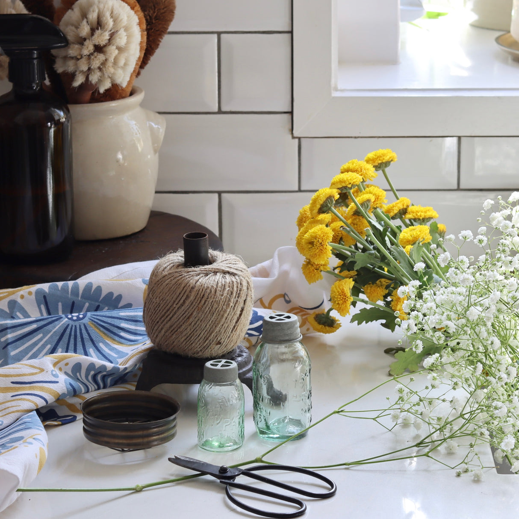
Input: Depth reading at the white ceramic crock located at (x=113, y=165)?
Output: 113.6 cm
Input: the depth at the perforated jar lid located at (x=281, y=328)?
Output: 86.6 cm
Input: Looking at this photo, would you say pixel (x=177, y=205) is nearer to the camera than pixel (x=171, y=314)? True or false?
Output: false
Input: quick q: the ball of jute twine located at (x=198, y=305) under 200 cm from the cam? True or false?
Output: true
Input: Depth of the small glass mason jar located at (x=281, y=380) from the viewer?
Output: 88.8 cm
Input: Is pixel (x=18, y=381) at a shallower depth than pixel (x=112, y=96)? True or false?
Output: true
